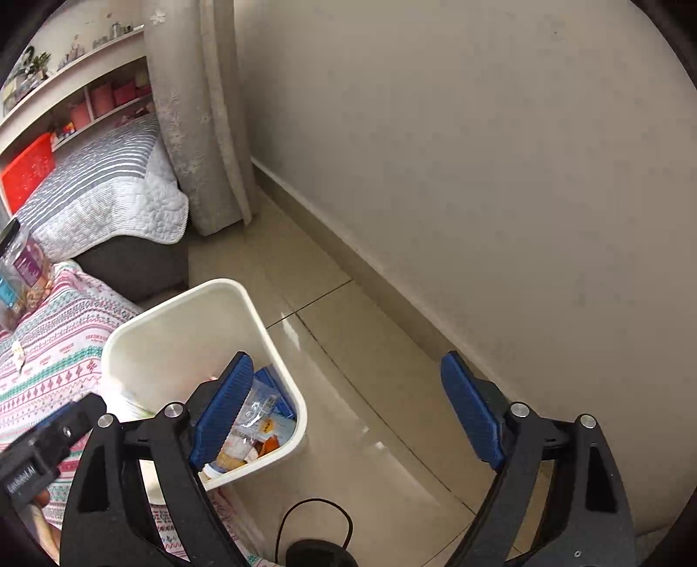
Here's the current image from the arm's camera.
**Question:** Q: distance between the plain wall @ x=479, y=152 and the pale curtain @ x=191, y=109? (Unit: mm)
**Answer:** 592 mm.

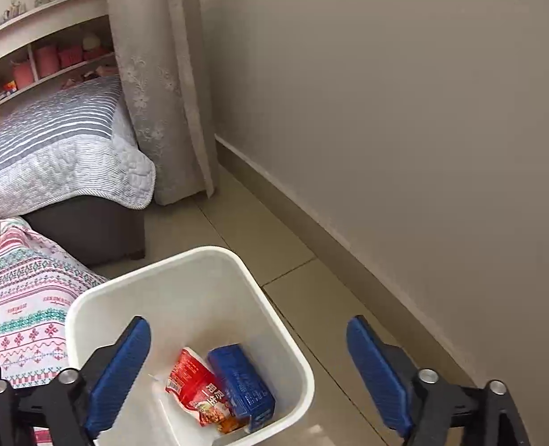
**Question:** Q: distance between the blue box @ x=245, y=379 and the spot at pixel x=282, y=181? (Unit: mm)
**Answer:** 500 mm.

